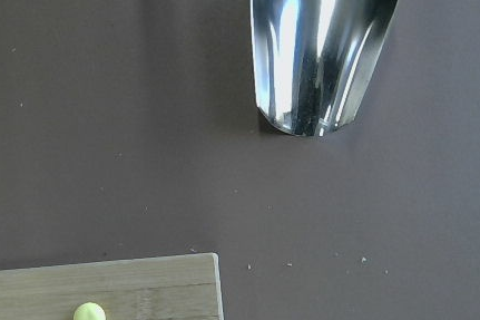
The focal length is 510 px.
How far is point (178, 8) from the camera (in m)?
0.381
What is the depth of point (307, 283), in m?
0.367
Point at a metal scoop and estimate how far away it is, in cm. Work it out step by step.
Position in the image: (323, 28)
Edge pixels: (251, 36), (387, 36)
Apparent span = 387 - 251 = 136 px
Actual span ≈ 8.9 cm
Distance from the camera = focal length × actual span / apparent span = 510 × 8.9 / 136 = 33.4 cm
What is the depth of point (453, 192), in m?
0.359
